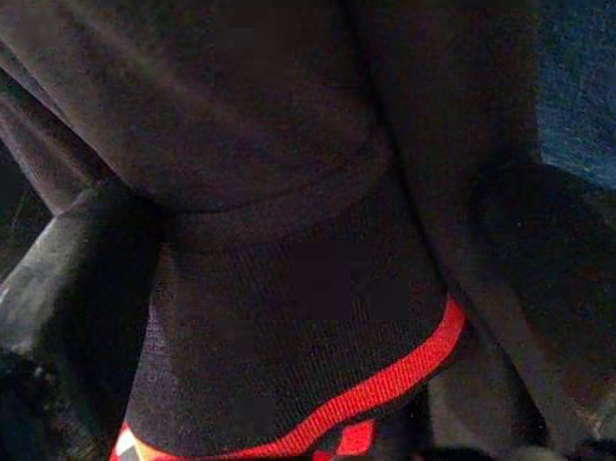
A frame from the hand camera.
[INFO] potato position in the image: no potato visible
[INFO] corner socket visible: false
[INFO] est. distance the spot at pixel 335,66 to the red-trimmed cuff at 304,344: 0.05 m
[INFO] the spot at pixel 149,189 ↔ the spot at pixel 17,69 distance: 0.03 m
